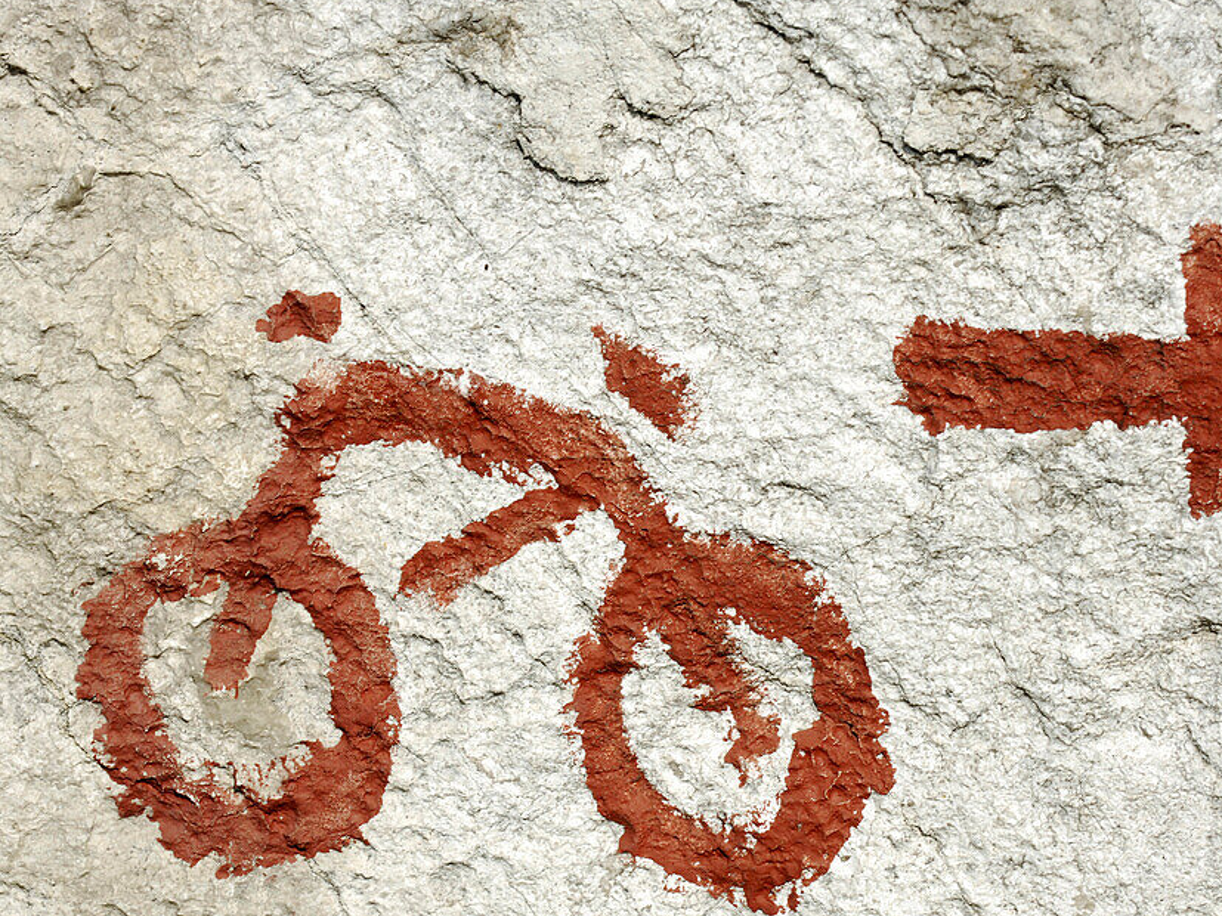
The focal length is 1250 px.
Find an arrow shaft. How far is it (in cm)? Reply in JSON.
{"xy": [1035, 378], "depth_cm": 48.4}
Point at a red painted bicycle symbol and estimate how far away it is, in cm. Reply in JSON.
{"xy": [599, 662], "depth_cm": 49.4}
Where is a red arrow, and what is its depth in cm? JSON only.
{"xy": [1206, 381], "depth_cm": 48.1}
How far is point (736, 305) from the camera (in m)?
0.49
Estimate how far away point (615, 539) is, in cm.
49.3
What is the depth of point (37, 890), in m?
0.49
